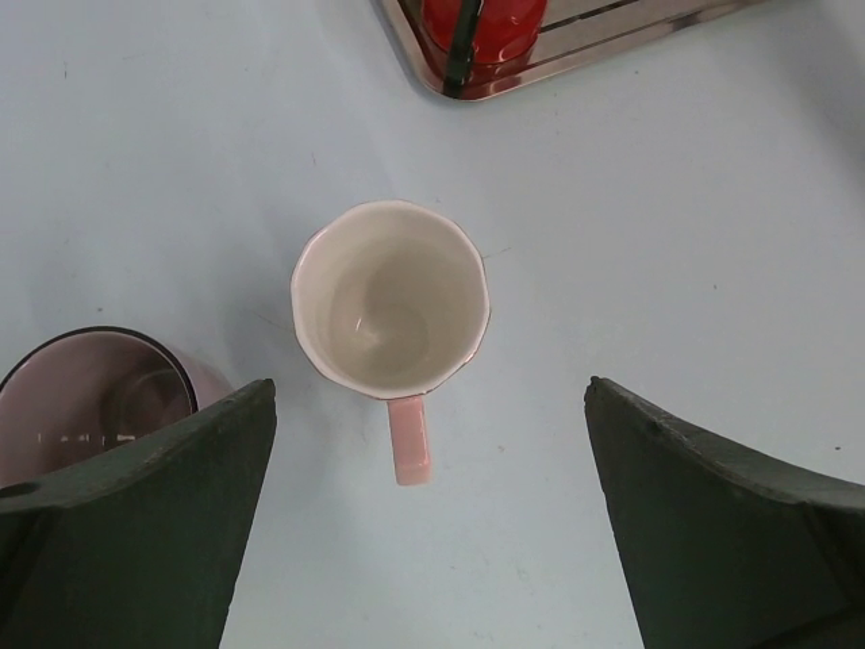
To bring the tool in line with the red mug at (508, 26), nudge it right.
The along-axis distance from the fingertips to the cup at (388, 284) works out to 12.7 centimeters.
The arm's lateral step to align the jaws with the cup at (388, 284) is 2.5 centimeters to the left.
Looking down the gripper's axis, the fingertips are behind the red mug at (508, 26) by 28.4 centimeters.
